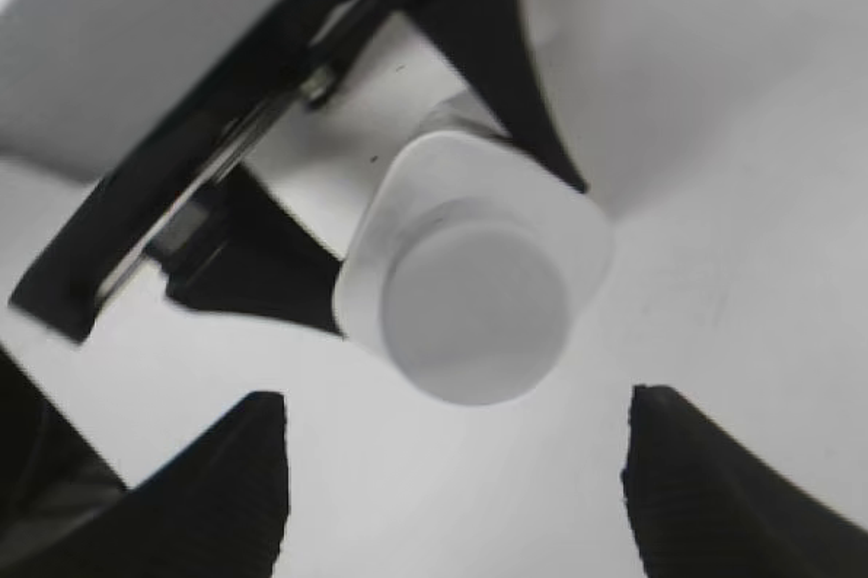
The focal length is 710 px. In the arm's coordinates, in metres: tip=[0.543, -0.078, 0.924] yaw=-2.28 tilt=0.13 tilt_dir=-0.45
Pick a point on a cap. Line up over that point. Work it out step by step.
Cap: pixel (475, 312)
Where the gripper would land: (464, 379)
Offset right in the picture ≈ 0.001 m
Offset up in the picture ≈ 0.014 m
Picture right, in the arm's axes = (cos(yaw), sin(yaw)) = (cos(-2.28), sin(-2.28)) = (-0.651, -0.759)
Picture up, in the arm's axes = (-sin(yaw), cos(yaw)) = (0.759, -0.651)
Move = offset right × picture right + offset up × picture up = 0.001 × (-0.651, -0.759) + 0.014 × (0.759, -0.651) = (0.010, -0.010) m
Goal = tip + move = (0.543, -0.078) + (0.010, -0.010) = (0.553, -0.088) m
Distance to move = √(0.010² + (-0.010)²) = 0.014 m
Lined up already (within 0.02 m)? 0.014 < 0.02, so yes
